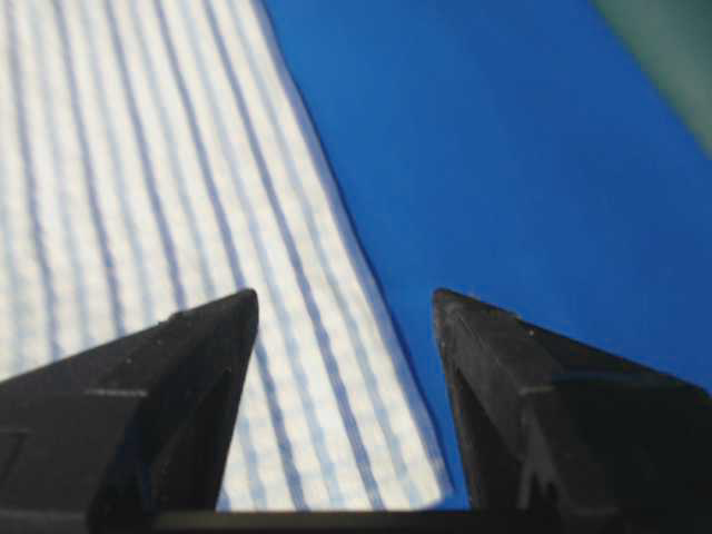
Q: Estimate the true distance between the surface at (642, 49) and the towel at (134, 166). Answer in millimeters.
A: ~288 millimeters
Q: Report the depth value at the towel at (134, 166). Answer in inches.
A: ~14.2 inches
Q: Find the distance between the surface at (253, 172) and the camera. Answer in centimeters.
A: ~36.0 centimeters
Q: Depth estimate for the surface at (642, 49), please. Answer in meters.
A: ~0.410 meters
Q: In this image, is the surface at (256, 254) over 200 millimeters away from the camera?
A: yep
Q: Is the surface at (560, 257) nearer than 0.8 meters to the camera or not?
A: yep
